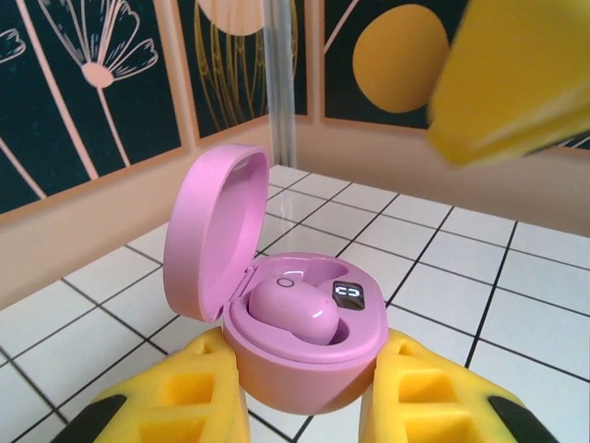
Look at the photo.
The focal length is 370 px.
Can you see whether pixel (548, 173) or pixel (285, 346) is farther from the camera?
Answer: pixel (548, 173)
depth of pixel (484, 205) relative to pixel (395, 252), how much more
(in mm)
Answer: 141 mm
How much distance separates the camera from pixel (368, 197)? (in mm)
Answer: 686 mm
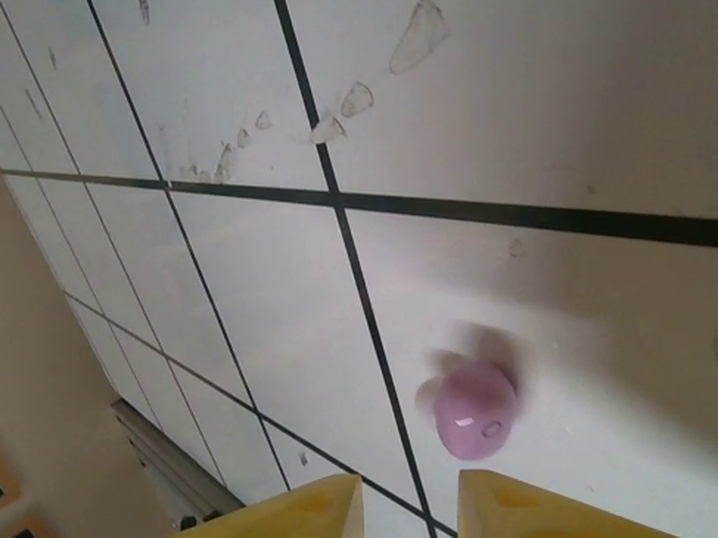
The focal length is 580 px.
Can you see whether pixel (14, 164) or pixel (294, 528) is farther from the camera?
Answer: pixel (14, 164)
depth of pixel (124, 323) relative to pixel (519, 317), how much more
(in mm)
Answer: 262 mm
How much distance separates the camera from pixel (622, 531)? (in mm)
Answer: 66 mm
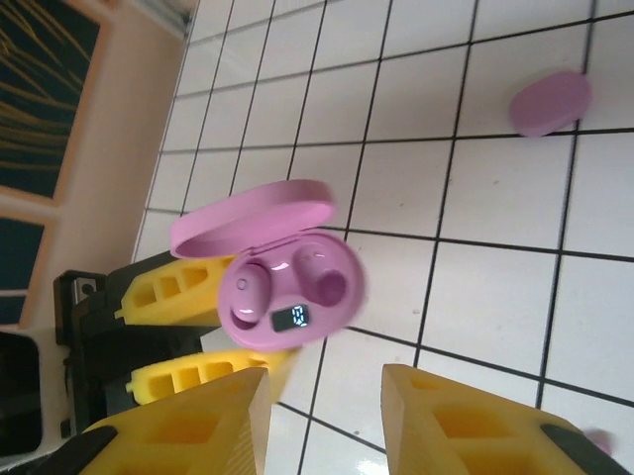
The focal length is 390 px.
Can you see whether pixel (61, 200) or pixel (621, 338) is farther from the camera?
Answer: pixel (61, 200)
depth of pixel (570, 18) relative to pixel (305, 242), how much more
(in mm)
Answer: 192 mm
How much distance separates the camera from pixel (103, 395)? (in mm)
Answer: 160 mm
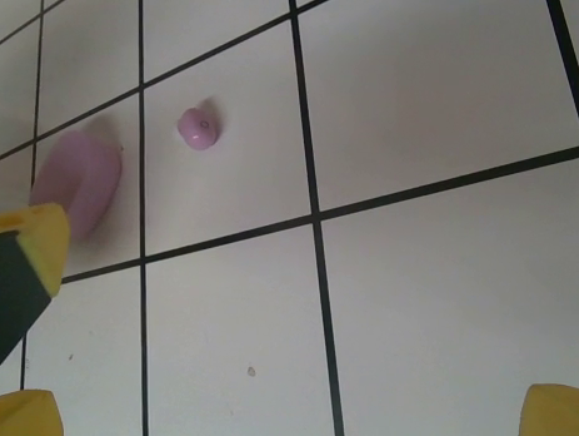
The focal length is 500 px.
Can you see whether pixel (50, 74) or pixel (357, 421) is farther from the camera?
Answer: pixel (50, 74)
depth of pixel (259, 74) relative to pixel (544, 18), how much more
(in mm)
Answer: 62 mm
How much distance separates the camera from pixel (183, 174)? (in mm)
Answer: 248 mm
